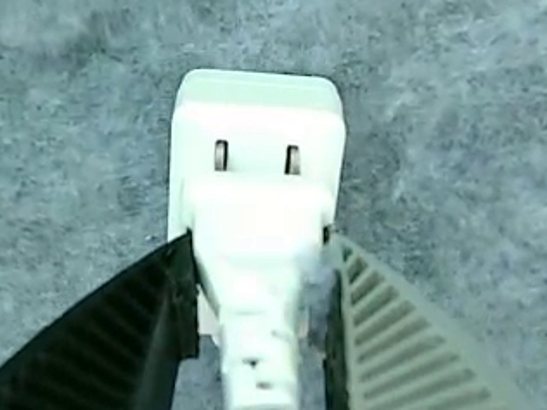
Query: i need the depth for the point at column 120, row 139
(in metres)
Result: The point at column 120, row 139 sits about 0.103 metres away.
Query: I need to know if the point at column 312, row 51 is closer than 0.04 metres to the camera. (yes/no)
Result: no
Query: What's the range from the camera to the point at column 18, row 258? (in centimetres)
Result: Looks like 11.6 centimetres.
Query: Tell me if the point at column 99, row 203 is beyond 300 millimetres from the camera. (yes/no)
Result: no
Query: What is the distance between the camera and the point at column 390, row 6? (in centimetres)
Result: About 9.2 centimetres.
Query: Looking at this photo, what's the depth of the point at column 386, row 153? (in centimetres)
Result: I'd say 10.5 centimetres.
